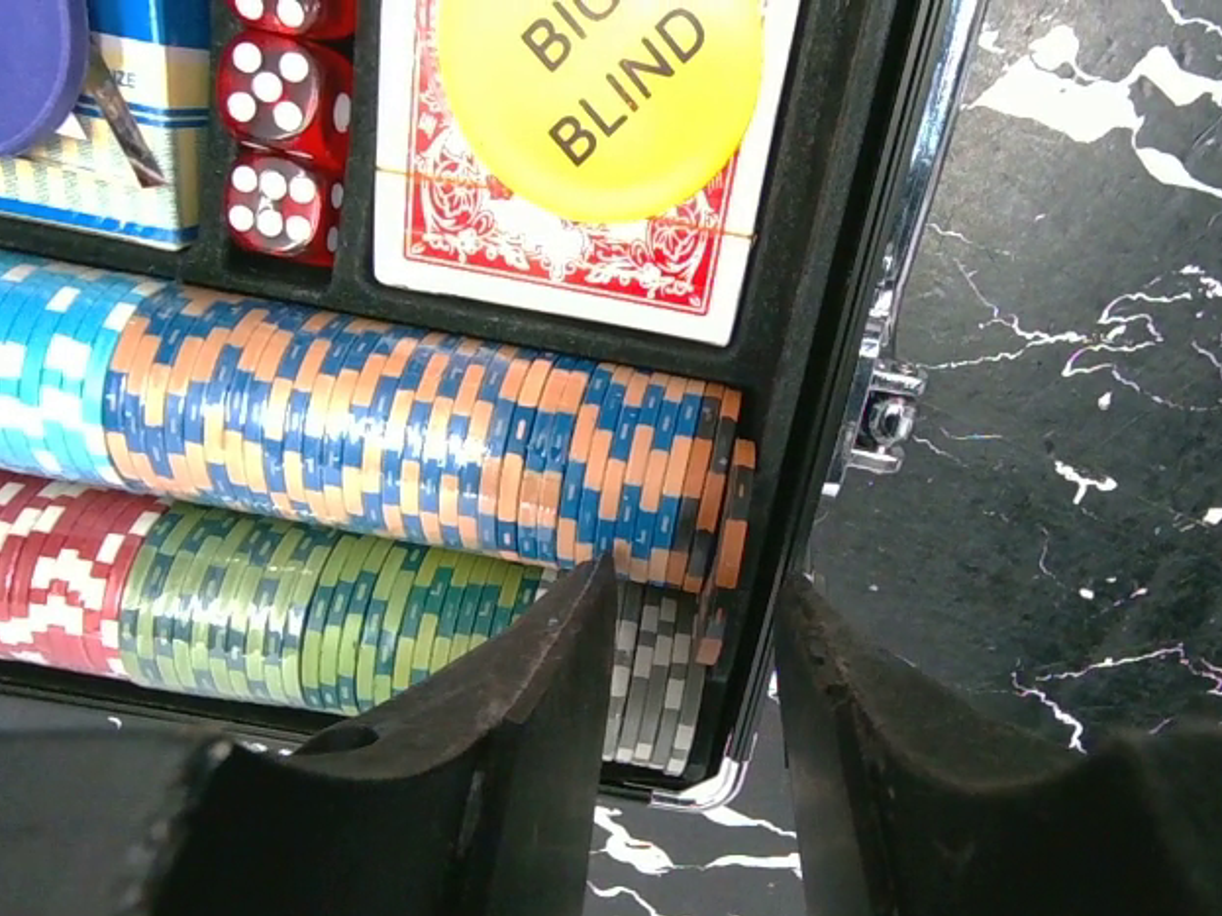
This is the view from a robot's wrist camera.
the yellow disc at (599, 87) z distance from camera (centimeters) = 12.7
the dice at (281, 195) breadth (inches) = 0.7
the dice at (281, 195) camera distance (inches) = 5.7
